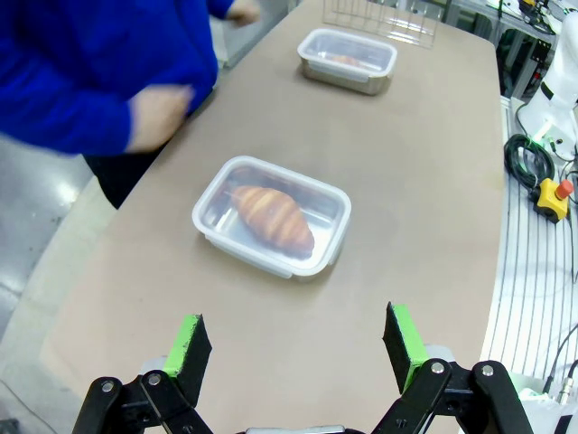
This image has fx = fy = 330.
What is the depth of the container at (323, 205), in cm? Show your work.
Actual size ~ 19.4 cm
Opposite edges: (204, 192), (341, 244)
Size in pixels = sqrt((341 - 204)**2 + (244 - 192)**2) = 147 px
Distance = focal length * actual size / size in pixels = 330 * 19.4 / 147 = 43.6 cm
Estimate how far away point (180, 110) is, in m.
0.516
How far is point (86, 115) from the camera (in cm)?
38.8
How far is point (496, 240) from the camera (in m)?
0.456
